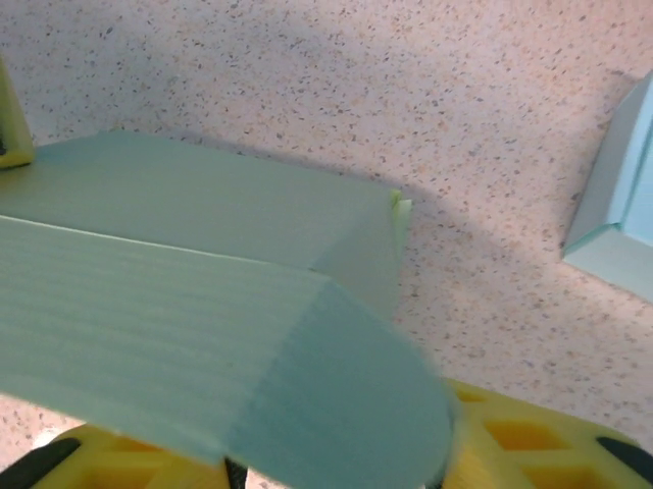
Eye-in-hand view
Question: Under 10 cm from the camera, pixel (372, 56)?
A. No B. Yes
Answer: A

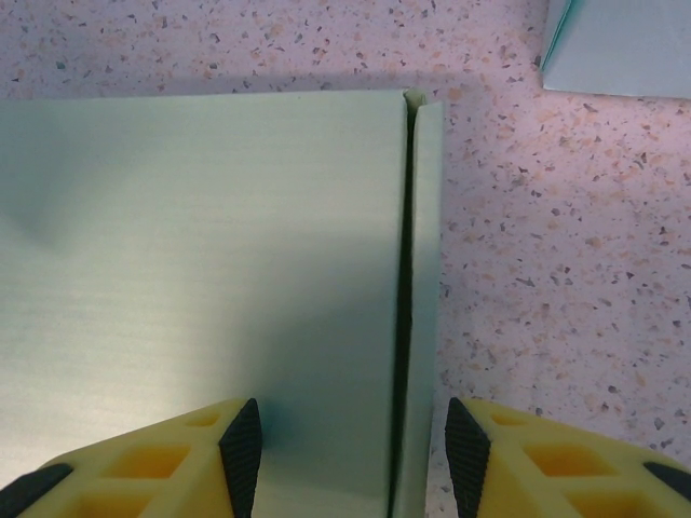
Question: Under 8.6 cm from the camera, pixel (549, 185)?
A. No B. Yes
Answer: A

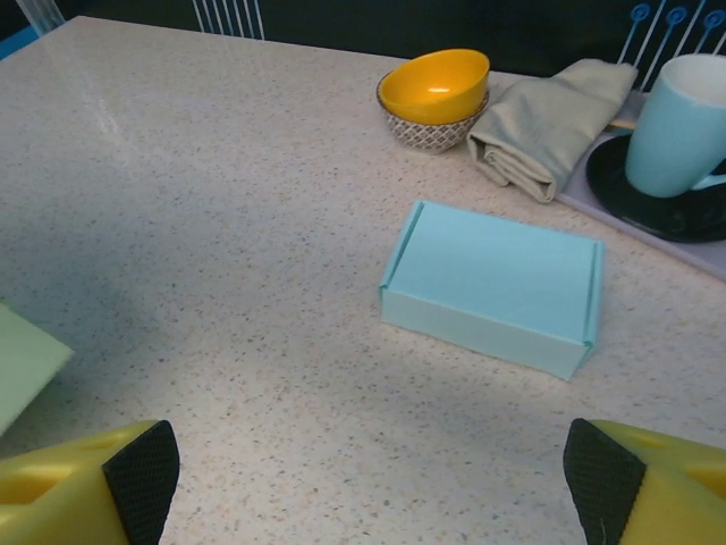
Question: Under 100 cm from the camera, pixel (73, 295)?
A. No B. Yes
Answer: B

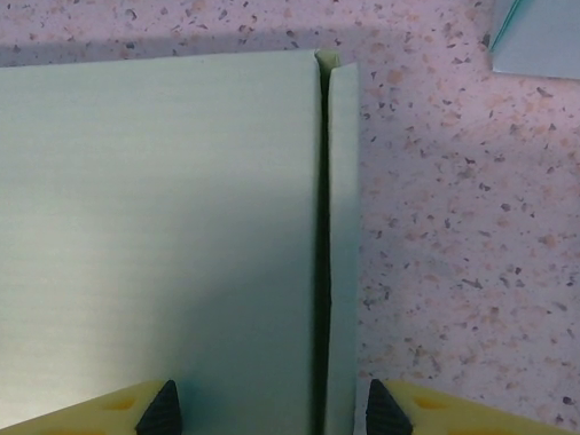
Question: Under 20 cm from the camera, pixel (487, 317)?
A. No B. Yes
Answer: B

